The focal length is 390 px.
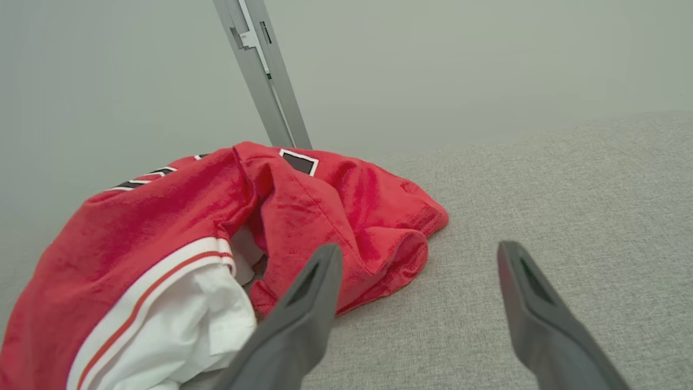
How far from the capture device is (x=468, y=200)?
1.005ft

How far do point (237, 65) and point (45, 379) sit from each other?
604 millimetres

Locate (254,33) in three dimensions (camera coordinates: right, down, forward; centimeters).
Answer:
(-15.1, -27.0, 69.6)

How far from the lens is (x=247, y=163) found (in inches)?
9.55

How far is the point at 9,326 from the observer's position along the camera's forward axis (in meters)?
0.238

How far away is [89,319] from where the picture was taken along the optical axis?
0.210 meters

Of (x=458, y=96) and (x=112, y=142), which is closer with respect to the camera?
(x=458, y=96)

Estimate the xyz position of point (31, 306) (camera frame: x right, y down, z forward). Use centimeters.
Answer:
(-16.4, 5.9, 21.9)

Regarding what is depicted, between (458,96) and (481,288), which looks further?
(458,96)

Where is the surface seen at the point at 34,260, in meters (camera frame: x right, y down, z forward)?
(-0.306, 0.066, 0.415)

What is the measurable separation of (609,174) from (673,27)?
1.801 ft

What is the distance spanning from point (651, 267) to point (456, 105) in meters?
0.549

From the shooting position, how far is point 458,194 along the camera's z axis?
0.317 meters

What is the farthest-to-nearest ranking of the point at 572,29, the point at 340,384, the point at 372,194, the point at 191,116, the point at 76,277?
the point at 191,116, the point at 572,29, the point at 372,194, the point at 76,277, the point at 340,384

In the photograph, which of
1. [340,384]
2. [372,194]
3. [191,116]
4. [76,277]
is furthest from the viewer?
[191,116]

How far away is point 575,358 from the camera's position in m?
0.066

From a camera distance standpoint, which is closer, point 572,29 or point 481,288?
point 481,288

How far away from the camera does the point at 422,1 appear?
0.636 meters

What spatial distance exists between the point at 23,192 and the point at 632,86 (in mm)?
1235

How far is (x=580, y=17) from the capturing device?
0.617 meters

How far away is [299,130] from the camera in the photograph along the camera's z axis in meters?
0.773

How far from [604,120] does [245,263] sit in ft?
1.324

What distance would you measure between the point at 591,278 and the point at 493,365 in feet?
0.273
